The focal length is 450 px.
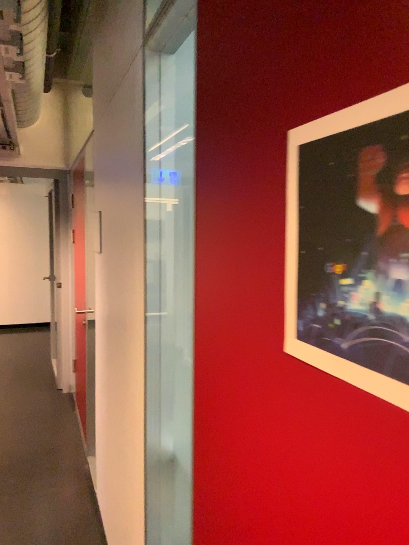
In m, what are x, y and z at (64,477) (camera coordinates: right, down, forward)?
(-0.91, 1.37, 2.94)

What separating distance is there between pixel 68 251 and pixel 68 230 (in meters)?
0.21

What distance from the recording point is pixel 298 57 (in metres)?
0.55

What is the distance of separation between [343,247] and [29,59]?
2210 mm

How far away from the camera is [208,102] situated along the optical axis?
0.82 m

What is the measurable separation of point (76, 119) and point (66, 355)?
7.28 ft

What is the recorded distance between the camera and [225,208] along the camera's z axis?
0.76 m

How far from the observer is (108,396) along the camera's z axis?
77.8 inches

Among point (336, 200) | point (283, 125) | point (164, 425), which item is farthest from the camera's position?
point (164, 425)

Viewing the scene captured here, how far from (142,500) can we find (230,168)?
116 cm

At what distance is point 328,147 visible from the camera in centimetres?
49

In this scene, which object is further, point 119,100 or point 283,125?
point 119,100

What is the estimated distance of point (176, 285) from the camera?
4.44 ft

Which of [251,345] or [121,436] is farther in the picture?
[121,436]

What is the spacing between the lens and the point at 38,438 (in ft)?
11.6

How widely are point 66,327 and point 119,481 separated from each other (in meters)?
2.50

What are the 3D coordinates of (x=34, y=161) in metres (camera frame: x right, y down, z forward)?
(-1.55, -0.96, 4.14)

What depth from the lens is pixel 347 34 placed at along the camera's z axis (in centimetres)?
46

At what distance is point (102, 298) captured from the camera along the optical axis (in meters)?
1.88

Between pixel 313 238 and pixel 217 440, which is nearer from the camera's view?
pixel 313 238

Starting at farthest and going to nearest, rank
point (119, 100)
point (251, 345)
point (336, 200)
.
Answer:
point (119, 100)
point (251, 345)
point (336, 200)

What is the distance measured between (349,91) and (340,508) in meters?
0.44

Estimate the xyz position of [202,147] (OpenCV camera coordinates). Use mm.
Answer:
(-2, -224, 849)
